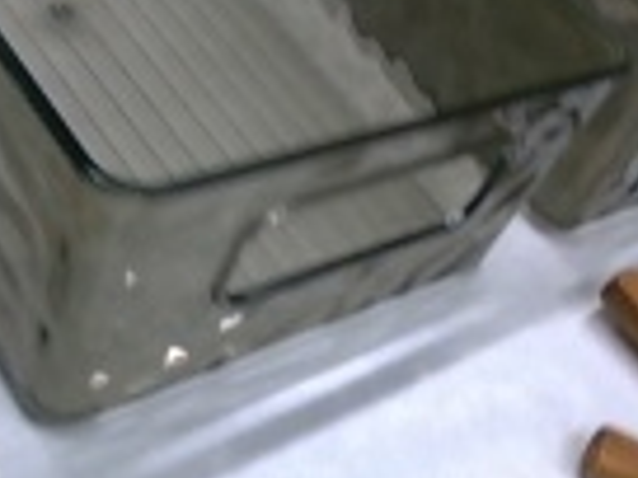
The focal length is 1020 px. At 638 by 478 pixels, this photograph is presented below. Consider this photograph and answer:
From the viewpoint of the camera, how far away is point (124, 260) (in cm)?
18.2

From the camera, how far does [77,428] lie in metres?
0.220

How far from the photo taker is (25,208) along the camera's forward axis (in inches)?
7.40

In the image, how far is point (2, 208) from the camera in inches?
7.69

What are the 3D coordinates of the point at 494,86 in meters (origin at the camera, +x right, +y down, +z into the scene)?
(0.049, -0.042, 0.293)

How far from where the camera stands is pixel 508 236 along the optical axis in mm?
321

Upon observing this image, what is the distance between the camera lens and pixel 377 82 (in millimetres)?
328

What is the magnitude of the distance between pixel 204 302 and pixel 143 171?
81 mm

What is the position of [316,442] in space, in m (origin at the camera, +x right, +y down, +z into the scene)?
(-0.001, 0.049, 0.240)

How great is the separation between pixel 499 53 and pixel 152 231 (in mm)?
143

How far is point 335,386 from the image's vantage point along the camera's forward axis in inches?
10.03

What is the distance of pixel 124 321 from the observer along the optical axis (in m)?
0.198

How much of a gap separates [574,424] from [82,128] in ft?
0.518

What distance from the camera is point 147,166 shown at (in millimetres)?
283

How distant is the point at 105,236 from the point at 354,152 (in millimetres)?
52

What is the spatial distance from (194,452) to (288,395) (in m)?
0.031

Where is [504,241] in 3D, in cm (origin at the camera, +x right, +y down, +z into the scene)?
(5.7, 0.1, 31.8)

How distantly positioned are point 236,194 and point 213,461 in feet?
0.239
